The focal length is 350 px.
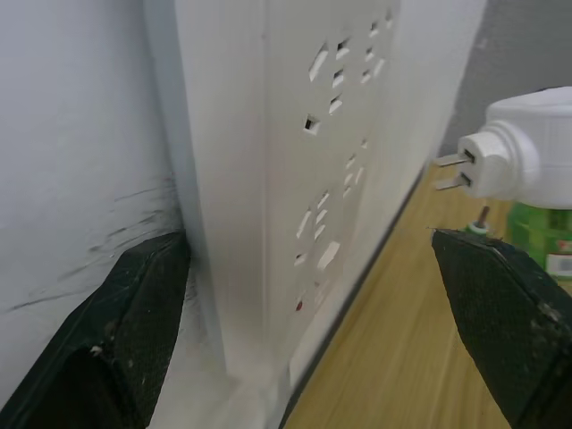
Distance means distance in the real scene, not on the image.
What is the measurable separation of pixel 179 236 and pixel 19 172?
3.6 cm

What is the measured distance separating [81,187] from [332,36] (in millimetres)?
65

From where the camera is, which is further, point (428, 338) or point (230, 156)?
point (428, 338)

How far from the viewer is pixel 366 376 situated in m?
0.30

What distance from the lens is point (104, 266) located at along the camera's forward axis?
0.09 metres

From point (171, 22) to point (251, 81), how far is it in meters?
0.02

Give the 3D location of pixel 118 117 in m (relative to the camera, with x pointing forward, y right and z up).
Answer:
(0.072, -0.034, 0.020)

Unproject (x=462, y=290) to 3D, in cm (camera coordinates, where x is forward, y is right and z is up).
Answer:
(8.5, 4.3, -1.8)

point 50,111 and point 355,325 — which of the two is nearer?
point 50,111

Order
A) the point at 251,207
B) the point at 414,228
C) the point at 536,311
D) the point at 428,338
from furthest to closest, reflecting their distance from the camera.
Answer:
the point at 414,228
the point at 428,338
the point at 251,207
the point at 536,311

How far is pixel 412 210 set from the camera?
483 mm

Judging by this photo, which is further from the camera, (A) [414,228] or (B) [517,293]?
(A) [414,228]

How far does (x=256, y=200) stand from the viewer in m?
0.09

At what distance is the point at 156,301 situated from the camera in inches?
2.86

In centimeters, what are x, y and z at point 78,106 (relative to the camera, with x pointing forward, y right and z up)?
(6.6, -3.9, 2.1)

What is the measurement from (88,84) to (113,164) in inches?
0.67

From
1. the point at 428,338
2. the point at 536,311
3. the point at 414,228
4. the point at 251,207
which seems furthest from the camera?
the point at 414,228

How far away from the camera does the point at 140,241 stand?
89 millimetres

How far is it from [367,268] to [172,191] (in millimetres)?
340

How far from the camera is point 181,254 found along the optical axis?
84mm

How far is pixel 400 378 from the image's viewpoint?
29.7 cm

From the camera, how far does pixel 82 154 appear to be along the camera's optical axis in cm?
7.0

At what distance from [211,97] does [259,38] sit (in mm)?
14
